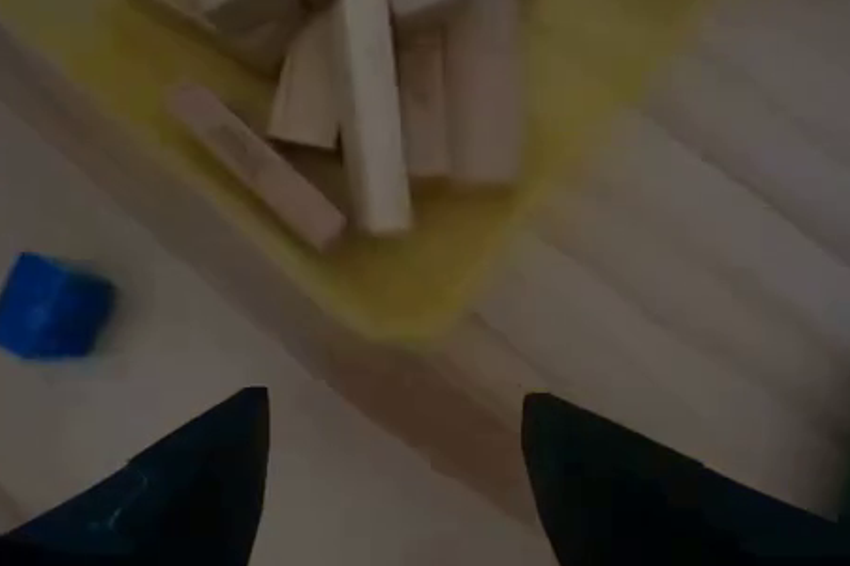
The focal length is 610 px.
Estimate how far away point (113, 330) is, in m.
0.227
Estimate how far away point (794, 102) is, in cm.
20.8
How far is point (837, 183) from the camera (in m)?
0.205
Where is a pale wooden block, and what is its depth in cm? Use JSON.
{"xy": [484, 53], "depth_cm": 19.8}
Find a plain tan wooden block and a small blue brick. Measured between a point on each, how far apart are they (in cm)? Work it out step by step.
Plain tan wooden block: pixel (422, 49), depth ≈ 19.2 cm
Small blue brick: pixel (49, 314), depth ≈ 19.5 cm
Gap across the image ≈ 14.5 cm
Depth gap = 19.5 - 19.2 = 0.3 cm
Straight-line distance = √(gap across the image² + depth gap²) = √(14.5² + 0.3²) = 14.5 cm
